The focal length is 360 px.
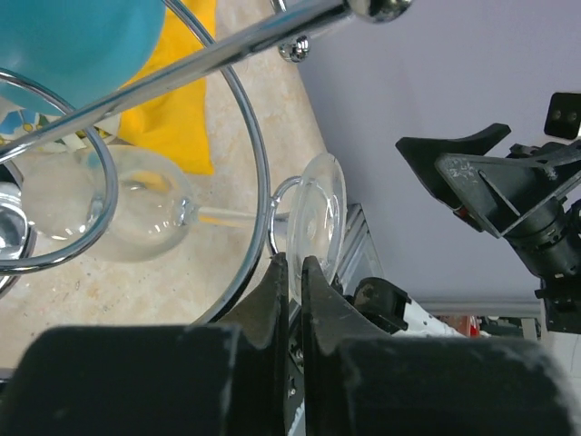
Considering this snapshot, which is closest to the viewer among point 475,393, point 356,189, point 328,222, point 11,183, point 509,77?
point 475,393

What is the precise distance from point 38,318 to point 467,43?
678 mm

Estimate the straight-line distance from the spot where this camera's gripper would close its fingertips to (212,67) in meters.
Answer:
0.089

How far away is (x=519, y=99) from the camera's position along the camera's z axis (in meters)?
0.585

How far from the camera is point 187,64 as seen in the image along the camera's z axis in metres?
0.083

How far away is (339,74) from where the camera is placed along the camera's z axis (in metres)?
0.693

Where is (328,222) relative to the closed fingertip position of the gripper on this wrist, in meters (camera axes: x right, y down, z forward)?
(0.013, -0.018, 0.003)

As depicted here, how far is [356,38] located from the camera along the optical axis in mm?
649

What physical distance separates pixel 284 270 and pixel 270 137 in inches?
18.00

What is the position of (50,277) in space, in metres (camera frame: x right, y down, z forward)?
(-0.195, 0.047, 0.279)

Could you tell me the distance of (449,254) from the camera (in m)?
0.787

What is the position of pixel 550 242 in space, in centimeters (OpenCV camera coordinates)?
(23.7, 2.2, 32.5)

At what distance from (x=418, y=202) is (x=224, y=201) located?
1.527 ft

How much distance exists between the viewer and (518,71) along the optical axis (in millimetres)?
567

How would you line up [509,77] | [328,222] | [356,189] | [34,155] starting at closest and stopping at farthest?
[328,222] < [34,155] < [509,77] < [356,189]

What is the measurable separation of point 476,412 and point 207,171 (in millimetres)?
376

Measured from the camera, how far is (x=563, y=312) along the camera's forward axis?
1.183 feet

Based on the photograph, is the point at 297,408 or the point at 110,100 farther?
the point at 297,408

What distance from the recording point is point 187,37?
0.382 meters

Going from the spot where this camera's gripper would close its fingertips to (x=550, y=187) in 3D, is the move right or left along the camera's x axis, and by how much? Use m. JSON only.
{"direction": "right", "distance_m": 0.199}

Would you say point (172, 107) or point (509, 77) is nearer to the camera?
point (172, 107)

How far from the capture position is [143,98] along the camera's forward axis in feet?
0.309

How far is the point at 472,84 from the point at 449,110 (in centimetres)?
5.5

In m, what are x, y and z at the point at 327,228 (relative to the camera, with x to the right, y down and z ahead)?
(0.014, 0.004, 0.153)

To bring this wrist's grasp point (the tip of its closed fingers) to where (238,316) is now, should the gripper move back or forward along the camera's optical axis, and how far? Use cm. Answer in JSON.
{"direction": "back", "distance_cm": 6.4}

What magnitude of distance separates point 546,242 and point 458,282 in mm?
517

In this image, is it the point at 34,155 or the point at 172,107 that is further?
the point at 172,107
